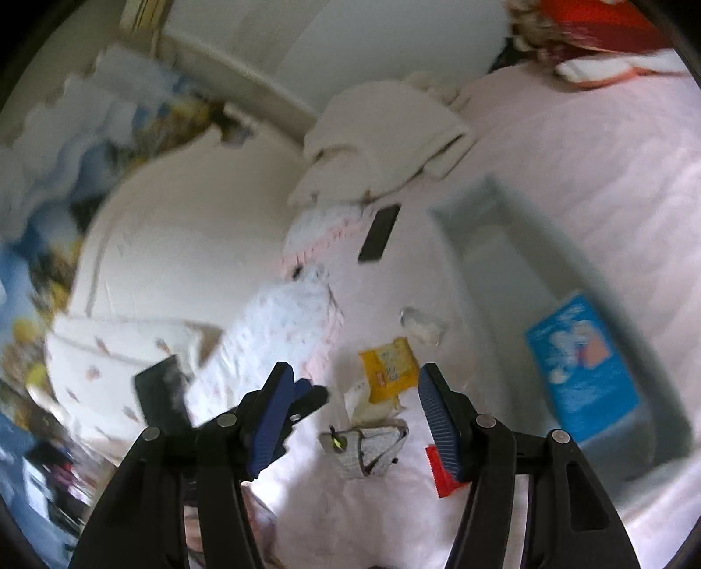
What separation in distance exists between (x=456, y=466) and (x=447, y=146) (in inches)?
24.78

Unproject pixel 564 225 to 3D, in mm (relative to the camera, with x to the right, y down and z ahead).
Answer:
(269, -91, 258)

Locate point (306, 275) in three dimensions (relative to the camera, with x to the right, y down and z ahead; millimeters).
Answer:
(-153, -65, 847)

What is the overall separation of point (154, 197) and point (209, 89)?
2.392 ft

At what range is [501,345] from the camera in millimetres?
270

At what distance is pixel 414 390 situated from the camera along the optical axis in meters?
0.34

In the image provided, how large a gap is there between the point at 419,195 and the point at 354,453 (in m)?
0.54

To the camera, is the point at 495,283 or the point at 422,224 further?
the point at 422,224

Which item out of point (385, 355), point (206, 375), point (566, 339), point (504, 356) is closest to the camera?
point (566, 339)

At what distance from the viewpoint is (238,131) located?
100.1 centimetres

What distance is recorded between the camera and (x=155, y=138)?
0.74 metres

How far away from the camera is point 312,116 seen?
1074 millimetres

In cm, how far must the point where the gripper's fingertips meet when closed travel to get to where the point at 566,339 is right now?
15.7

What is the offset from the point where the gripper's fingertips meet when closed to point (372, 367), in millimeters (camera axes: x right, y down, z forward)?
(24, 67, 247)

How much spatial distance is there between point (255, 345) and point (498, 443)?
0.68m

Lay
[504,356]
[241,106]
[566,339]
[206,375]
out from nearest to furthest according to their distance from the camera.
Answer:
[566,339]
[504,356]
[206,375]
[241,106]

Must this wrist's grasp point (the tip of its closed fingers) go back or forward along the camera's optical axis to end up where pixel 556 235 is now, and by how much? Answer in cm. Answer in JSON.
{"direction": "forward", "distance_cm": 5.0}

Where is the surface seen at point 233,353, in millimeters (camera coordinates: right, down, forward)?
(-337, 162, 687)

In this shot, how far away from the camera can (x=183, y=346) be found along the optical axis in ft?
2.07

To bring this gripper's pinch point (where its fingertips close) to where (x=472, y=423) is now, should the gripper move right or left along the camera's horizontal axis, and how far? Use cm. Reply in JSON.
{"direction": "right", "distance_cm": 3.5}

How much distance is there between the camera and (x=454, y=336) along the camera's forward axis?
335 mm

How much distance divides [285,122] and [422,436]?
1395 mm

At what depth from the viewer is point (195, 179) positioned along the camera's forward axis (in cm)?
83.4

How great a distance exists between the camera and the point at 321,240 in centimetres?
84.4

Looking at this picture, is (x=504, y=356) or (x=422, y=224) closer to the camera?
(x=504, y=356)

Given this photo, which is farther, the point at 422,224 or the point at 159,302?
the point at 159,302

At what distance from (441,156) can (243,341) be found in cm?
69.1
